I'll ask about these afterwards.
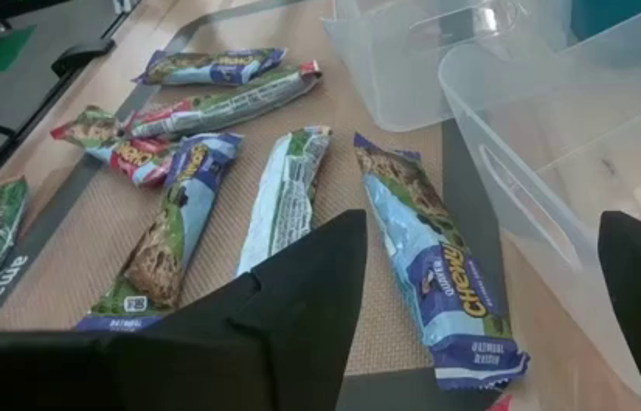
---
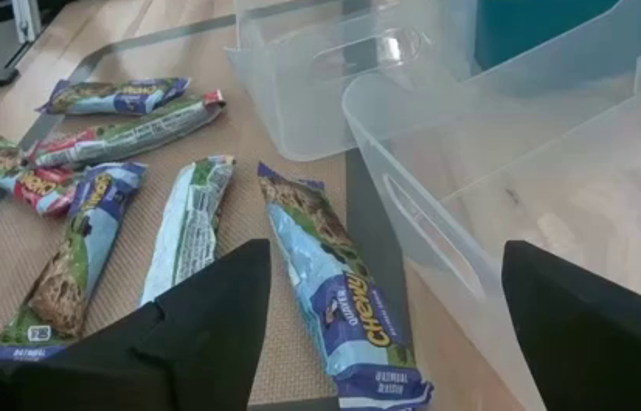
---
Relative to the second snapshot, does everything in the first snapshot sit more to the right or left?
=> right
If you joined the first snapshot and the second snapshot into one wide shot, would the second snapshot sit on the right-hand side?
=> yes
